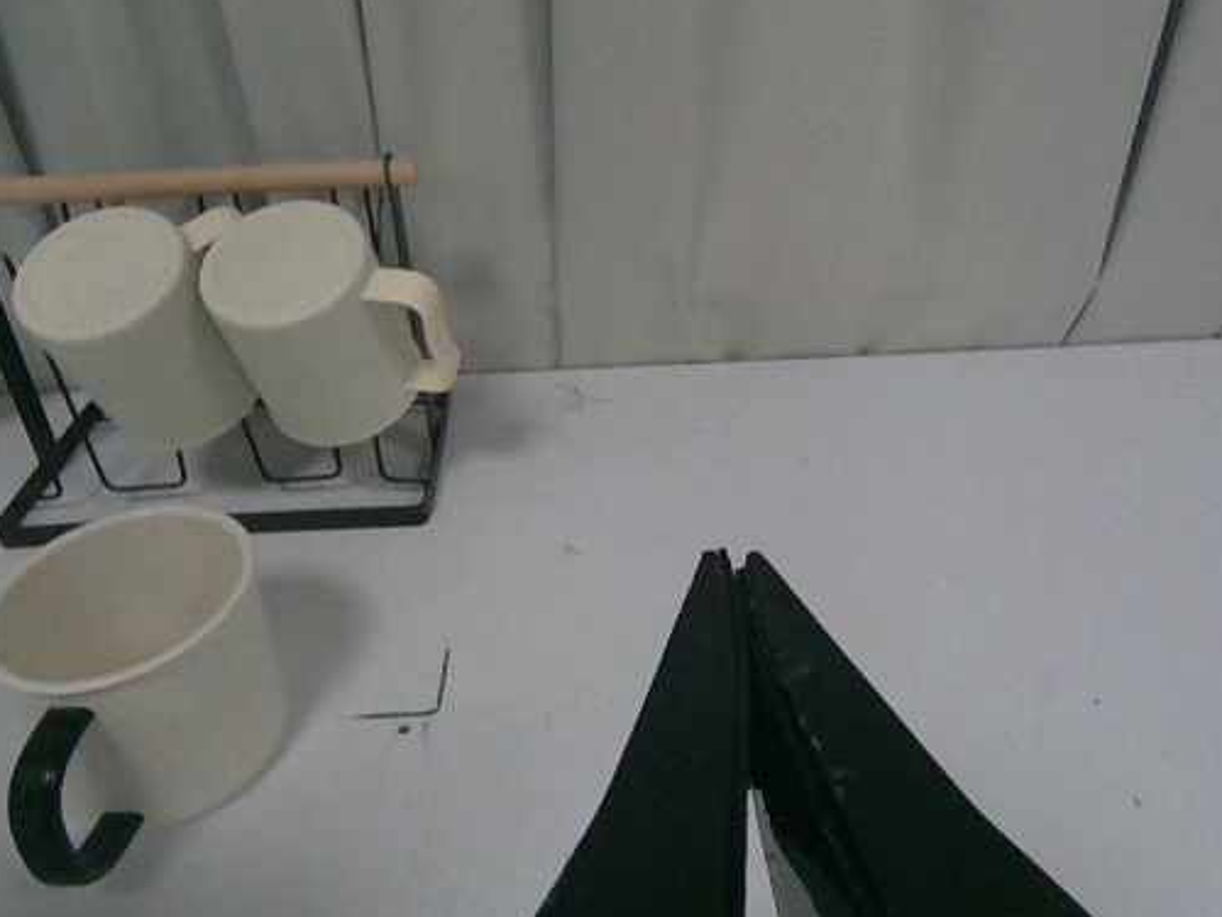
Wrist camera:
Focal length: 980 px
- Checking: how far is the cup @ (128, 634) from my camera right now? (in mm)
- I'd say 404 mm.
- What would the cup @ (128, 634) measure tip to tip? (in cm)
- Probably 11.6 cm.
